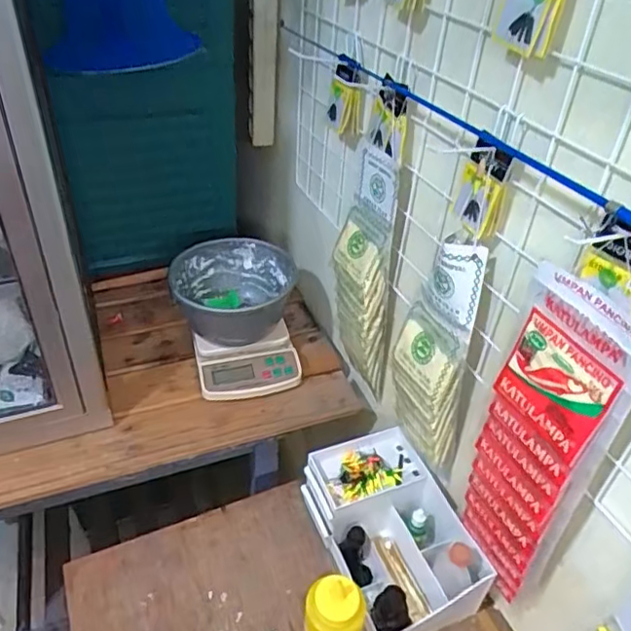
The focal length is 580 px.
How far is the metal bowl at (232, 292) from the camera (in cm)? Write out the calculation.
Edges: (167, 280), (296, 280)
Actual size ≈ 20.6 cm
Size in the image = 296 − 167 = 129 px
Distance = focal length × actual size ÷ size in the image = 580 × 20.6 ÷ 129 = 92.6 cm
